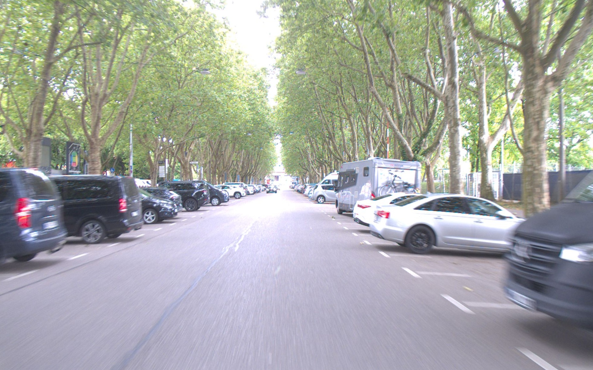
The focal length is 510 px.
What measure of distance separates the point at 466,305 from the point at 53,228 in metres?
8.16

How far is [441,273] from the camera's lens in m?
9.34

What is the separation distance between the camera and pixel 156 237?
1637 cm

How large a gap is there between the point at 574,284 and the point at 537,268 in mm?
451

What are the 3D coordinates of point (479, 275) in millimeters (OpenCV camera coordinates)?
(3445, 1621, 9674)

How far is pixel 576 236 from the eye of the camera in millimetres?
4896

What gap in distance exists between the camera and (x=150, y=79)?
4138 centimetres

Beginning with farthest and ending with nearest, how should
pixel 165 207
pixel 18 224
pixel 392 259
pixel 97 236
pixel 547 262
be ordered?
pixel 165 207, pixel 97 236, pixel 392 259, pixel 18 224, pixel 547 262

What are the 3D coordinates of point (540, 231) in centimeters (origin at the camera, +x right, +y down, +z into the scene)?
(253, 46, 532)

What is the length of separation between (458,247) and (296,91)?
42571mm

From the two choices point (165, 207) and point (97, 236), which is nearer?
point (97, 236)

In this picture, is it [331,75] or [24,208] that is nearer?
[24,208]

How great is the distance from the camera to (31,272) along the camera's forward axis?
9.70 m

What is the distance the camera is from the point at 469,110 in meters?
64.4

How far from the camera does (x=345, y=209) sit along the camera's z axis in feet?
90.2

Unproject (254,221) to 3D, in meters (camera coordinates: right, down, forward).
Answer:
(-1.83, 1.51, 22.31)

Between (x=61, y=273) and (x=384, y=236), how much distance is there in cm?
715

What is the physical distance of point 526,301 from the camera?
5374 mm

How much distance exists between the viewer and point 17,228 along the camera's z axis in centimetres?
957

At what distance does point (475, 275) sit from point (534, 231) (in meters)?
4.25

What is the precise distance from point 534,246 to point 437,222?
6.94 meters

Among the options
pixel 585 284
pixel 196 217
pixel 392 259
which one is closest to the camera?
pixel 585 284

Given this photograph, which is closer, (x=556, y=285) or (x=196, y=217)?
(x=556, y=285)
